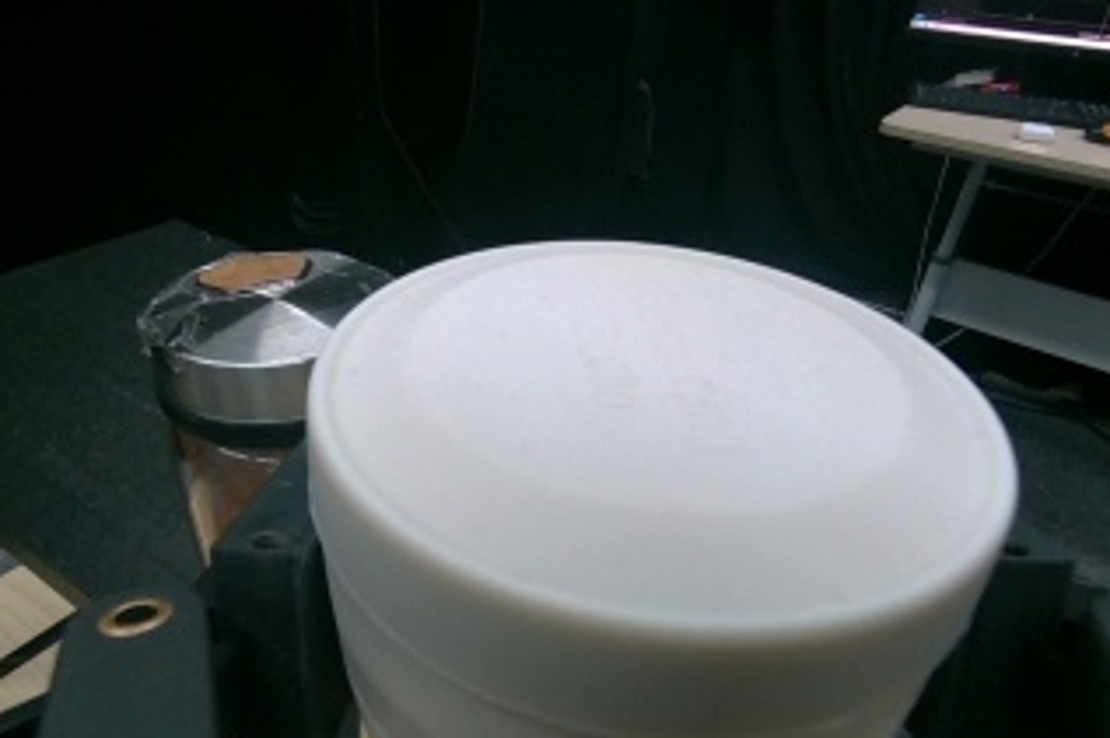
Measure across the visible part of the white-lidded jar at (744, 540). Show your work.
True size ≈ 5.4 cm
Edge pixels: (323, 540), (1003, 540)
Size in the image = 1003 − 323 = 680 px
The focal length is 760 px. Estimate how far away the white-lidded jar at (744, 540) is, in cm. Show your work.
Distance from the camera = focal length × true size ÷ size in the image = 760 × 5.4 ÷ 680 = 6.0 cm
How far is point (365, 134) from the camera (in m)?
1.51
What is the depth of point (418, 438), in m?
0.06
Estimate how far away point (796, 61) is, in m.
1.87
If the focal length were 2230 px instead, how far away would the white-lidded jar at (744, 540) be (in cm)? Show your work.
Distance from the camera = focal length × true size ÷ size in the image = 2230 × 5.4 ÷ 680 = 17.7 cm
